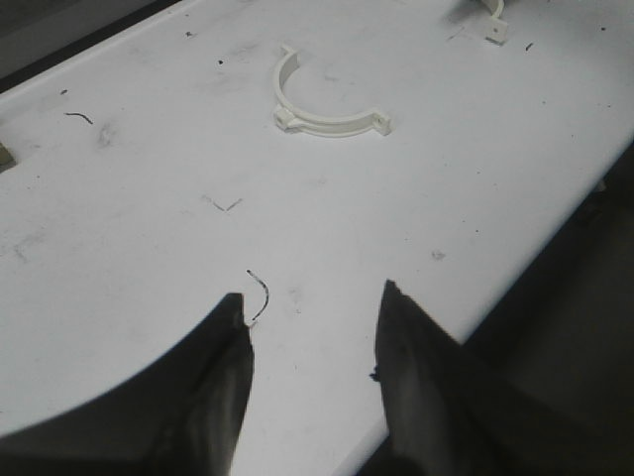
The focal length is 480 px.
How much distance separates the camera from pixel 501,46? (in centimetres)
53.1 cm
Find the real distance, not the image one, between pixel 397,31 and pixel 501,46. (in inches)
4.5 in
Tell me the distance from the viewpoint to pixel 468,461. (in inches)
2.8 in
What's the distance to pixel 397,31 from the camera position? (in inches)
21.6 in
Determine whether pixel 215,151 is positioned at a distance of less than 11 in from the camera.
no
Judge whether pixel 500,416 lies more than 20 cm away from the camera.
no
